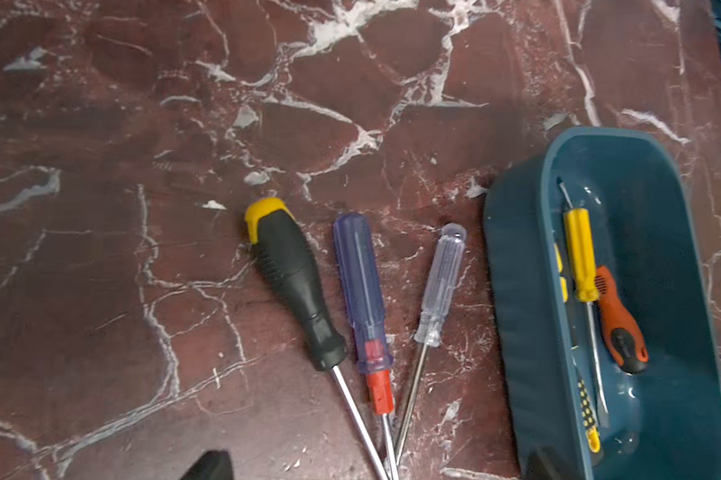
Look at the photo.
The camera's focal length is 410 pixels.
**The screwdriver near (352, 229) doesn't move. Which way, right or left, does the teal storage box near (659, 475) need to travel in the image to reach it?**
Left

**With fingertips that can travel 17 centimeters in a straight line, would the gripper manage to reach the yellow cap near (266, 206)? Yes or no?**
Yes

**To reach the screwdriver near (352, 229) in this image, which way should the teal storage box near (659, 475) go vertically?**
Up

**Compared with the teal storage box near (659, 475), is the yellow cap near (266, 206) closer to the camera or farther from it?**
Closer

